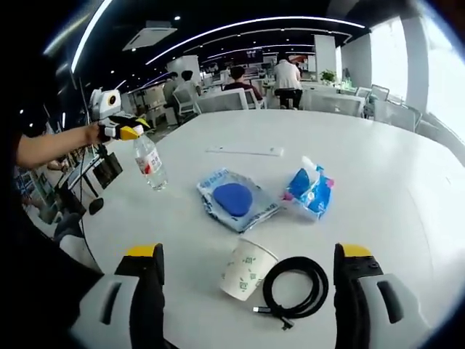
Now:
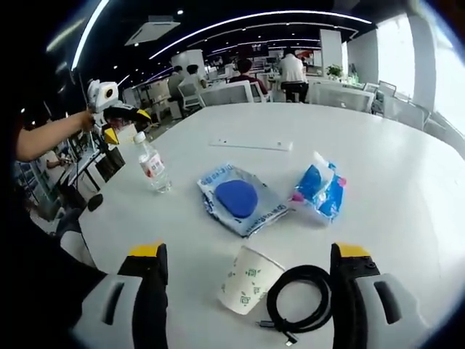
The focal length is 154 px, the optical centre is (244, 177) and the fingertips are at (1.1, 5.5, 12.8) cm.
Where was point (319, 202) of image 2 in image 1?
[307, 201]
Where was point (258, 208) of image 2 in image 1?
[253, 207]
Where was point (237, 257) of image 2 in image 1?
[235, 249]
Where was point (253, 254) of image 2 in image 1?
[250, 245]
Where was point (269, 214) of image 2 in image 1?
[262, 212]
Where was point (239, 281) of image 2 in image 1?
[237, 268]
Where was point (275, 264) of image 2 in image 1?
[270, 253]
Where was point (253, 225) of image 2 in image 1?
[248, 222]
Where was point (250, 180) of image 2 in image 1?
[245, 183]
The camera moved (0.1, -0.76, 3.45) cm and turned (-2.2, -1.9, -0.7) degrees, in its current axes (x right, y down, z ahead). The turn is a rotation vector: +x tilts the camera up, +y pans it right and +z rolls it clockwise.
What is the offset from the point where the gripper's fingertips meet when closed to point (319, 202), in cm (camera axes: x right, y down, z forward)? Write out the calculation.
In image 1: (307, 201)
Lens distortion: small
With the camera's turn undone = (307, 201) rotated by (2.2, 1.9, 0.7) degrees = (312, 196)
Parallax in x = 312 - 319 = -7 px, too small to triangulate
Depth ≈ 25.3 cm
Right of the camera ≈ 13.4 cm
Down from the camera ≈ 4.6 cm
From the fingertips = (right, down, depth) - fingertips = (13.4, 4.6, 25.3) - (1.1, 5.5, 12.8) = (12.3, -0.9, 12.5) cm
Would the fingertips close on that exact spot? no
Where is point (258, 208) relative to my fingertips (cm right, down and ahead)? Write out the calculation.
In image 1: (253, 207)
Lens distortion: small
With the camera's turn undone = (253, 207) rotated by (2.2, 1.9, 0.7) degrees = (258, 201)
Parallax in y = 201 - 208 = -7 px, too small to triangulate
Depth ≈ 30.6 cm
Right of the camera ≈ 2.7 cm
Down from the camera ≈ 6.3 cm
From the fingertips = (right, down, depth) - fingertips = (2.7, 6.3, 30.6) - (1.1, 5.5, 12.8) = (1.6, 0.8, 17.8) cm
Would the fingertips close on that exact spot? no
